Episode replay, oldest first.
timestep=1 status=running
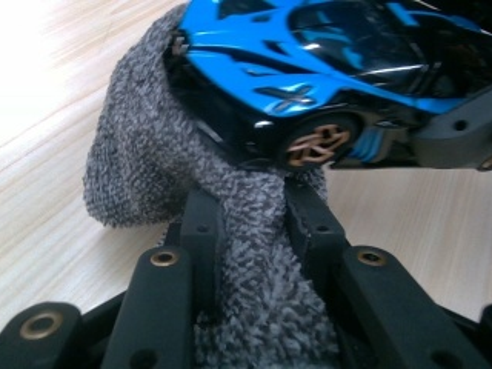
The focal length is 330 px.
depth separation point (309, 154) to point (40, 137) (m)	0.096
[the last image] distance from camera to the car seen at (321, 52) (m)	0.091
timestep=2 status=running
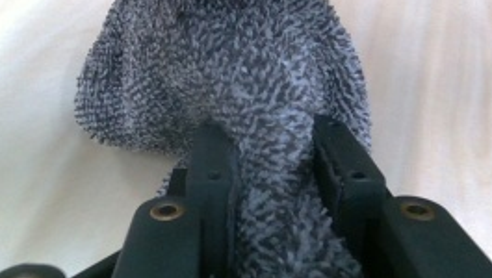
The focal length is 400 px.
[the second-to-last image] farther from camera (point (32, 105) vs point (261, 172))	point (32, 105)
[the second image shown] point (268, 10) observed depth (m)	0.087
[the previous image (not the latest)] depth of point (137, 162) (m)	0.095
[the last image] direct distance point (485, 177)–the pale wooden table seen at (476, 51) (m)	0.078
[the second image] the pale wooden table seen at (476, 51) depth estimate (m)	0.221
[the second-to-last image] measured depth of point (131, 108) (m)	0.093
